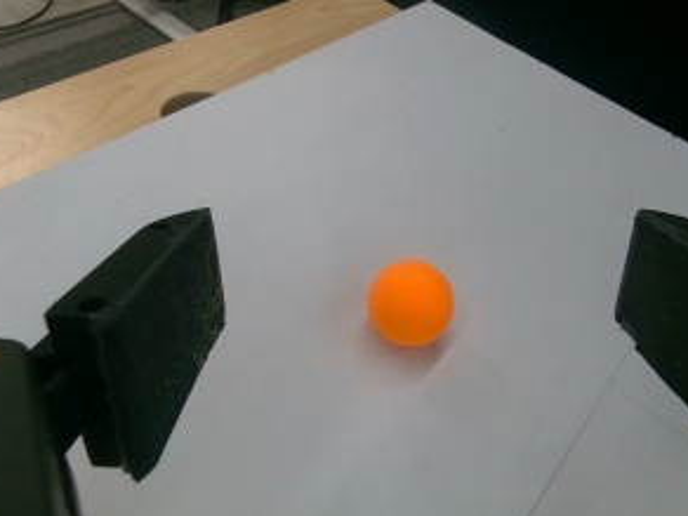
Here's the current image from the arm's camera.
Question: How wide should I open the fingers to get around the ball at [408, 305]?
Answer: Looks like 0.039 m.

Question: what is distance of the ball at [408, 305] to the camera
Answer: Estimated at 0.222 m.

